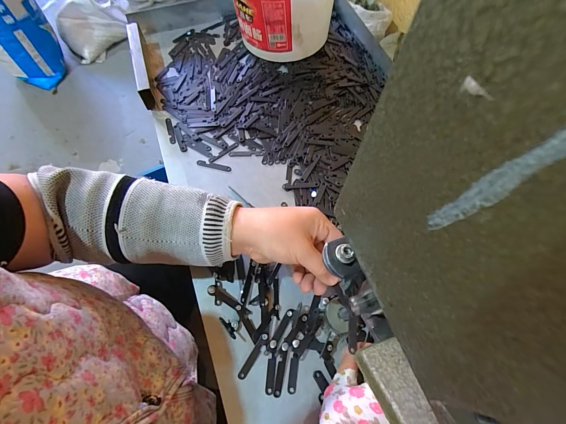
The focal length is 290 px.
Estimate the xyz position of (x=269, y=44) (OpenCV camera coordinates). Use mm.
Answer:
(-23, -284, 490)

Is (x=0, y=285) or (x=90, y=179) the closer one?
(x=0, y=285)

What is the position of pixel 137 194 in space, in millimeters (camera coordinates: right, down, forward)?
(-144, -18, 287)

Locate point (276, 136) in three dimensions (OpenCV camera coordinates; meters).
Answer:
(-0.009, -0.116, 0.446)

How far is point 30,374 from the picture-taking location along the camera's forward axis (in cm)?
17.7

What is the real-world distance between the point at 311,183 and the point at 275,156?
71 mm

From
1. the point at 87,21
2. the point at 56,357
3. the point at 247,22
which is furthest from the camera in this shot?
the point at 87,21

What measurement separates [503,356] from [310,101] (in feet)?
1.542

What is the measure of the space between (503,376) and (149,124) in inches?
68.45

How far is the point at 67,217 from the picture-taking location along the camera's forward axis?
278mm

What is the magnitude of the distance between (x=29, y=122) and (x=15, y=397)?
2029mm

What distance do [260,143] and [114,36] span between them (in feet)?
5.660

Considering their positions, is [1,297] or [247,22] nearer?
[1,297]

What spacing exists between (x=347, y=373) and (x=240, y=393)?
11.6 centimetres

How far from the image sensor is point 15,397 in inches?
6.53

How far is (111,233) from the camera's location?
0.282m

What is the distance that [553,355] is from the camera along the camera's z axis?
0.164ft

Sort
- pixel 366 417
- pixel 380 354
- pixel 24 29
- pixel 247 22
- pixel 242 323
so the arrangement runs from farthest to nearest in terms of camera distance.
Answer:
1. pixel 24 29
2. pixel 247 22
3. pixel 242 323
4. pixel 366 417
5. pixel 380 354

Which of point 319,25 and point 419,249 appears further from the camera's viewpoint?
point 319,25

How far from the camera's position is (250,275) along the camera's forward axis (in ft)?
1.155

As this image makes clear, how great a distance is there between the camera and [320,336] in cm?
32.8

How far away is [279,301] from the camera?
1.122 feet

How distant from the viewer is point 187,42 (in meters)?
0.538
